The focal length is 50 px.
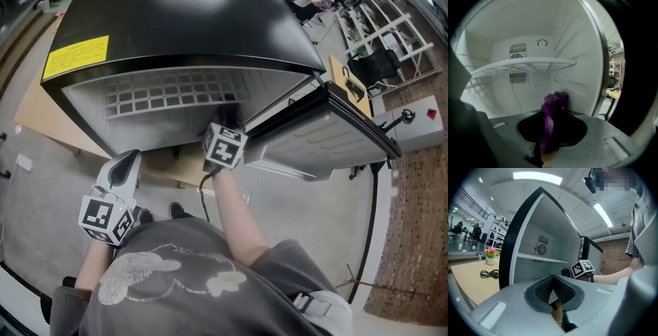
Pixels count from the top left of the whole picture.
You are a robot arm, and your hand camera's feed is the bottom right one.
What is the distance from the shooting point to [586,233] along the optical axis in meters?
2.703

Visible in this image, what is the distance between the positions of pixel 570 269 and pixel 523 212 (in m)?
0.402

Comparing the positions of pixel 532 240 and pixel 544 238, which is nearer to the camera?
pixel 532 240

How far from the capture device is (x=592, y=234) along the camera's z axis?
2.524 metres

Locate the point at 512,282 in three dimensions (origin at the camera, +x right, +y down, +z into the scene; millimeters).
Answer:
(-88, 69, 80)

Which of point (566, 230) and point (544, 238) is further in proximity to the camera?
point (544, 238)

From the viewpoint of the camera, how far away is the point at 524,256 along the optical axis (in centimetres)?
13.6

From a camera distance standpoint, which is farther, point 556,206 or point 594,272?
point 594,272

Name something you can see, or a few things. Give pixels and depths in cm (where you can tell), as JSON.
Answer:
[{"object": "cloth", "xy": [565, 272], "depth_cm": 33.7}, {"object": "wooden table", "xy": [471, 279]}, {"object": "black cable", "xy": [489, 274]}, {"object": "flower pot", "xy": [491, 257]}]

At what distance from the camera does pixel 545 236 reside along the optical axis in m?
0.378

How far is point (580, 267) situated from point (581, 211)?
2.223 metres

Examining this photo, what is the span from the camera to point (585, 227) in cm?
221.1

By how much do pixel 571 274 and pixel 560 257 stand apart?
170 millimetres

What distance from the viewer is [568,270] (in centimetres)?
35.5

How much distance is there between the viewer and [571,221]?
8.67 inches

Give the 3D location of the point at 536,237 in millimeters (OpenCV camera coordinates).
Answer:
(-112, -97, 322)

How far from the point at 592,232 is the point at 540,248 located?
3403mm

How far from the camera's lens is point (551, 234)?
376 mm
